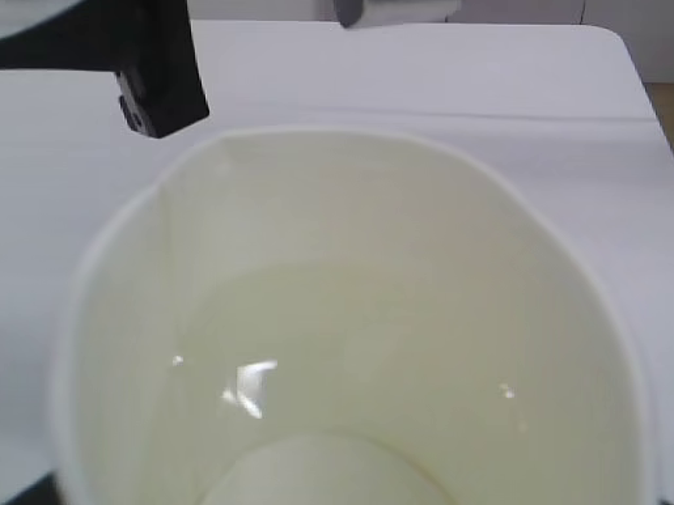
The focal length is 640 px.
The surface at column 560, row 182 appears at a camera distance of 33.4 centimeters.
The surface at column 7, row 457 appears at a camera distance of 21.9 centimeters.
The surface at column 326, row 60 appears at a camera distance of 47.3 centimeters.
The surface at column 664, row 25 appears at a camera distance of 167.6 centimeters.
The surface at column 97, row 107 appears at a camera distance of 43.1 centimeters.
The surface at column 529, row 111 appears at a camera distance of 39.6 centimeters.
